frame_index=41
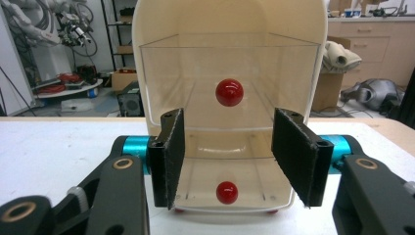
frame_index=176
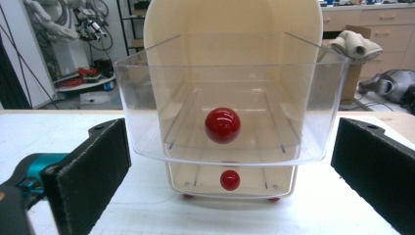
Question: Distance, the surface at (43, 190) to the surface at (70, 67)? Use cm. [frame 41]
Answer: 307.7

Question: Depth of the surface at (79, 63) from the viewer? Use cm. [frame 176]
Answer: 259.3

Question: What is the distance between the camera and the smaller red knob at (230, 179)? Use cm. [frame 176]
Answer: 17.9

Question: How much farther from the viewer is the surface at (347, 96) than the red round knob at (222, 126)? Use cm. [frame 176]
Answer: 186.9

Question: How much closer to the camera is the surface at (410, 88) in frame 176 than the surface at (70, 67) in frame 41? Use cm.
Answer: 101.4

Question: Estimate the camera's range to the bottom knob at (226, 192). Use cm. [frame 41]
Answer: 16.1

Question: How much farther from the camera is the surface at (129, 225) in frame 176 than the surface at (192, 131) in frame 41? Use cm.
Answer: 4.1

